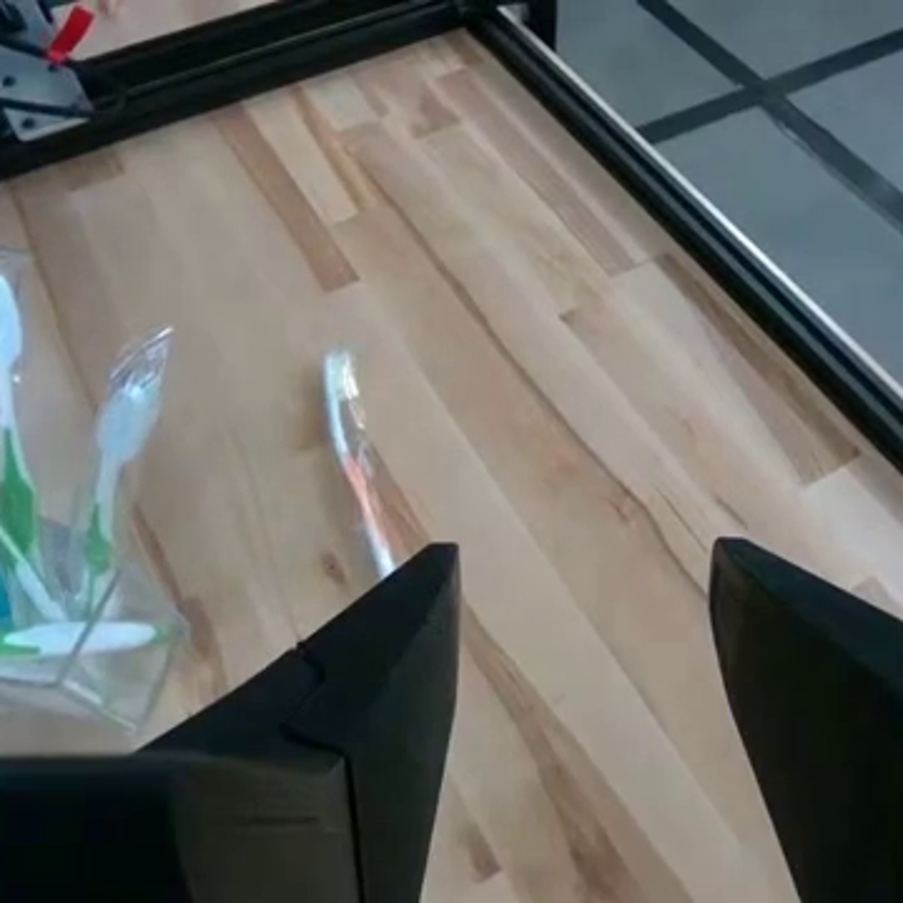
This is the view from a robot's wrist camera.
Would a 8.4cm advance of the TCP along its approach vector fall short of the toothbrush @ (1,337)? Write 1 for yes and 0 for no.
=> 1
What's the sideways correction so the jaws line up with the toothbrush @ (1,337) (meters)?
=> 0.191m to the left.
